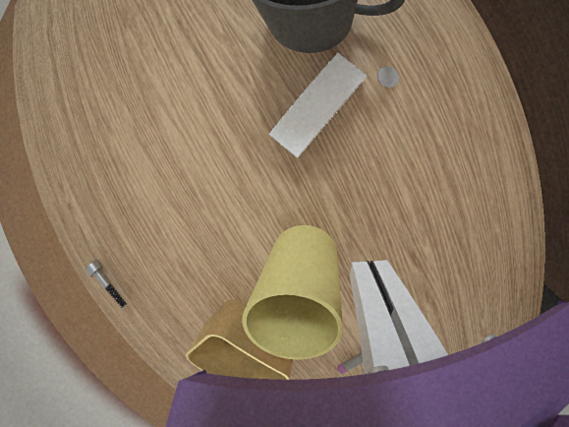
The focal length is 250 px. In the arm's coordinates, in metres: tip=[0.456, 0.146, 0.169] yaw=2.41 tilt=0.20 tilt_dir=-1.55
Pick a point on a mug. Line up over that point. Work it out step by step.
Mug: at (294, 315)
Going straight down, the gripper lands at: (346, 198)
Gap right in the image ~ -0.042 m
Gap up in the image ~ -0.094 m
Image right, in the arm's axes = (cos(yaw), sin(yaw)) = (cos(2.41), sin(2.41)) = (-0.744, 0.668)
Image up, in the arm's axes = (-sin(yaw), cos(yaw)) = (-0.668, -0.744)
Move = gap right * image right + gap up * image up = -0.042 * (-0.744, 0.668) + (-0.094) * (-0.668, -0.744) = (0.094, 0.042) m
Goal = tip + move = (0.456, 0.146) + (0.094, 0.042) = (0.550, 0.188) m
Length of the move = sqrt(0.094**2 + 0.042**2) = 0.103 m
Lined up before the move (within 0.02 m)? 0.103 >= 0.02, so no
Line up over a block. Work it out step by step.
Block: at (317, 104)
Going straight down, the gripper lands at: (346, 198)
Gap right in the image ~ -0.028 m
Gap up in the image ~ 0.084 m
Image right, in the arm's axes = (cos(yaw), sin(yaw)) = (cos(2.41), sin(2.41)) = (-0.744, 0.668)
Image up, in the arm's axes = (-sin(yaw), cos(yaw)) = (-0.668, -0.744)
Move = gap right * image right + gap up * image up = -0.028 * (-0.744, 0.668) + 0.084 * (-0.668, -0.744) = (-0.035, -0.081) m
Goal = tip + move = (0.456, 0.146) + (-0.035, -0.081) = (0.421, 0.065) m
Length of the move = sqrt((-0.035)**2 + (-0.081)**2) = 0.088 m
Lined up before the move (within 0.02 m)? 0.088 >= 0.02, so no
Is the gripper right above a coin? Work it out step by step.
Coin: at (388, 77)
Going straight down, the gripper lands at: (346, 198)
Gap right in the image ~ 0.037 m
Gap up in the image ~ 0.115 m
Image right, in the arm's axes = (cos(yaw), sin(yaw)) = (cos(2.41), sin(2.41)) = (-0.744, 0.668)
Image up, in the arm's axes = (-sin(yaw), cos(yaw)) = (-0.668, -0.744)
Move = gap right * image right + gap up * image up = 0.037 * (-0.744, 0.668) + 0.115 * (-0.668, -0.744) = (-0.104, -0.061) m
Goal = tip + move = (0.456, 0.146) + (-0.104, -0.061) = (0.352, 0.085) m
Length of the move = sqrt((-0.104)**2 + (-0.061)**2) = 0.121 m
Lined up (within 0.02 m)? 0.121 >= 0.02, so no
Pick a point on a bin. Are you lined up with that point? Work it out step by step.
Bin: at (229, 356)
Going straight down, the gripper lands at: (346, 198)
Gap right in the image ~ -0.136 m
Gap up in the image ~ -0.231 m
Image right, in the arm's axes = (cos(yaw), sin(yaw)) = (cos(2.41), sin(2.41)) = (-0.744, 0.668)
Image up, in the arm's axes = (-sin(yaw), cos(yaw)) = (-0.668, -0.744)
Move = gap right * image right + gap up * image up = -0.136 * (-0.744, 0.668) + (-0.231) * (-0.668, -0.744) = (0.255, 0.081) m
Goal = tip + move = (0.456, 0.146) + (0.255, 0.081) = (0.711, 0.227) m
Length of the move = sqrt(0.255**2 + 0.081**2) = 0.268 m
Lined up (within 0.02 m)? 0.268 >= 0.02, so no
